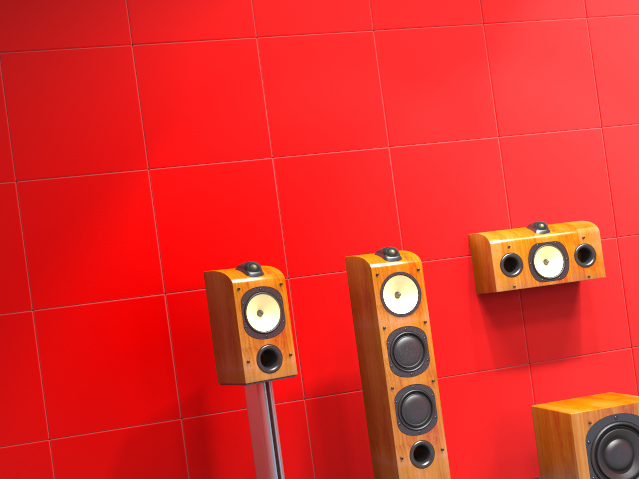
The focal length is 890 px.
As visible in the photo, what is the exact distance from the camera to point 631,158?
399 cm

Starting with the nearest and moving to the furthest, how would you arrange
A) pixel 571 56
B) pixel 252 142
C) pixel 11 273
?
pixel 11 273
pixel 252 142
pixel 571 56

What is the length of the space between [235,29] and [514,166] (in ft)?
4.34

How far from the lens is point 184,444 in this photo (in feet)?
11.5

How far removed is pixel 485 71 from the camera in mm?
3893

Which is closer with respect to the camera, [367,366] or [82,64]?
[367,366]

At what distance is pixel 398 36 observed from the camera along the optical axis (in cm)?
383

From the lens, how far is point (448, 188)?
3.81 metres

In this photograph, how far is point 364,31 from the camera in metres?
3.81

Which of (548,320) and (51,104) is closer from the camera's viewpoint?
(51,104)

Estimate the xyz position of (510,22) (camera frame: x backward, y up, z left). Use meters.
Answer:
(-3.94, 0.96, -0.84)

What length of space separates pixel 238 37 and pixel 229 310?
1.25 metres

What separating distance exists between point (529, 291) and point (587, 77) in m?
1.01

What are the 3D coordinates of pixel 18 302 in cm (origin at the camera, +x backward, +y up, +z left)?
(-344, -24, 115)

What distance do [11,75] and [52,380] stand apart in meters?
1.19

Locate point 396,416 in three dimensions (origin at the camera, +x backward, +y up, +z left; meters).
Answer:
(-3.10, -0.63, -0.27)

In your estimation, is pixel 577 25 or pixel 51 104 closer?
pixel 51 104

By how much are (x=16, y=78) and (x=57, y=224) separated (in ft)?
1.91

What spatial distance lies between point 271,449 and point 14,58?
1809mm

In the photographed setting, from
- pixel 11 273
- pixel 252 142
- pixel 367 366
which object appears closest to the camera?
pixel 367 366

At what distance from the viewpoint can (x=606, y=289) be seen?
3.91m

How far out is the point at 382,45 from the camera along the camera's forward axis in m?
3.82

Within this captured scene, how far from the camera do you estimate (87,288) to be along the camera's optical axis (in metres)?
3.50
